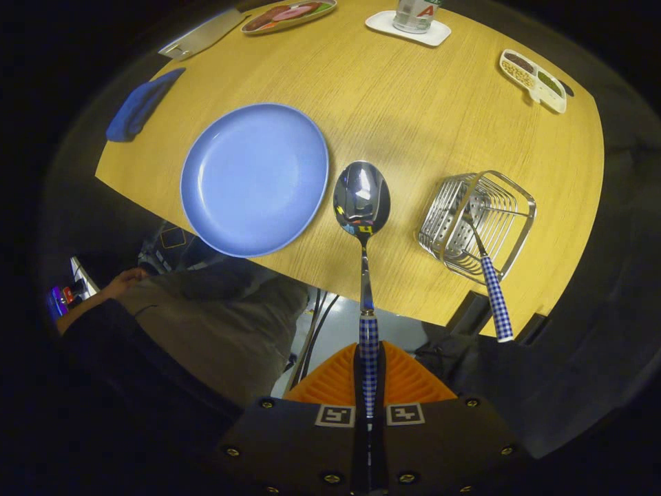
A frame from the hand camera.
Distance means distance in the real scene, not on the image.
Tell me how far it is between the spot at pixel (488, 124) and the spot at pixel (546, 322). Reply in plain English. Straight-line distance, the spot at pixel (488, 124) to the spot at pixel (546, 322): 400 millimeters.
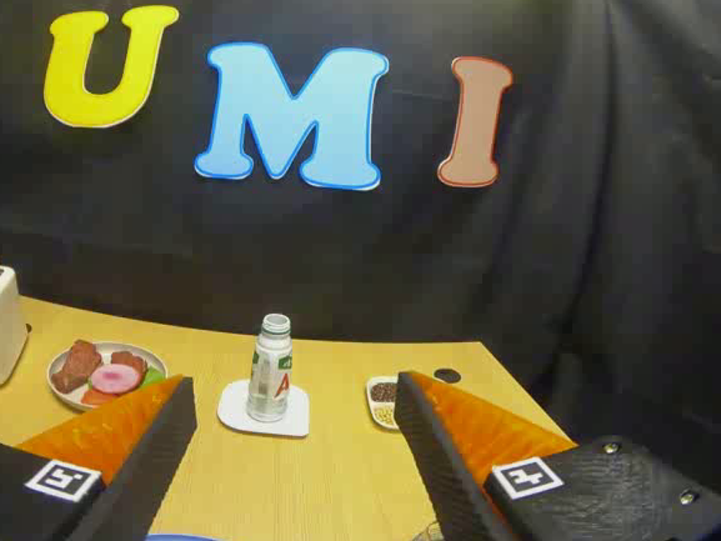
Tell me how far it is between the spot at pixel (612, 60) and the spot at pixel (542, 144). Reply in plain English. Straight-line distance, the spot at pixel (612, 60) to the spot at pixel (542, 144): 322 millimeters.
